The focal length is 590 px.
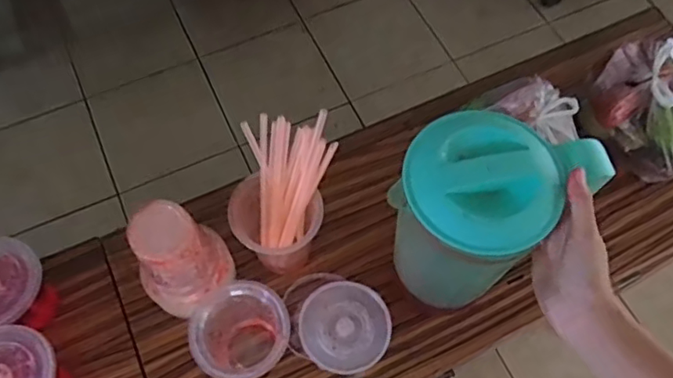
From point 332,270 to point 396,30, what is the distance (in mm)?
1114

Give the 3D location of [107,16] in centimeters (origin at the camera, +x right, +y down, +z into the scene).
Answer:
(-64.5, -48.9, 167.1)

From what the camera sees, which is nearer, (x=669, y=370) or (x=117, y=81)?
(x=669, y=370)

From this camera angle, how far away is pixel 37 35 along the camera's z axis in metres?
1.637

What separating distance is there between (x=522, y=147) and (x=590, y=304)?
123 millimetres

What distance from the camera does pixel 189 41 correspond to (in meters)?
1.630

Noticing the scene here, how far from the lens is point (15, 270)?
1.875 ft

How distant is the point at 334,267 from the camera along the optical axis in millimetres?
662

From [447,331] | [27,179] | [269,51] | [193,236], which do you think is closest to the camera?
[193,236]

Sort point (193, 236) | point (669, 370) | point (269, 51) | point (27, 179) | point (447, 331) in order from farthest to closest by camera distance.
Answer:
point (269, 51) → point (27, 179) → point (447, 331) → point (193, 236) → point (669, 370)

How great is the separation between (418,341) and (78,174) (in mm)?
1118

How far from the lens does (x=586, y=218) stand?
42.6cm

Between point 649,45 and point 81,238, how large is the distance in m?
1.212

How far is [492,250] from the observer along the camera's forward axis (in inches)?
16.61

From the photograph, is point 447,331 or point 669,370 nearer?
point 669,370

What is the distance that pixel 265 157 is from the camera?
0.570 m

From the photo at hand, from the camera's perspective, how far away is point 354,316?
0.619 metres

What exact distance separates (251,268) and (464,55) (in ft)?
3.663

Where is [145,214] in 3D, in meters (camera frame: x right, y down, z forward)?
(-0.170, 0.023, 0.525)

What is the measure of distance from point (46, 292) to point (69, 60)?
1.152 meters

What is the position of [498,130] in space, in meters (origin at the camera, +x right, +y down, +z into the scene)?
(0.123, -0.045, 0.444)

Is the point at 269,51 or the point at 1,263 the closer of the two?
the point at 1,263

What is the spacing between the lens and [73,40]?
1.639 meters
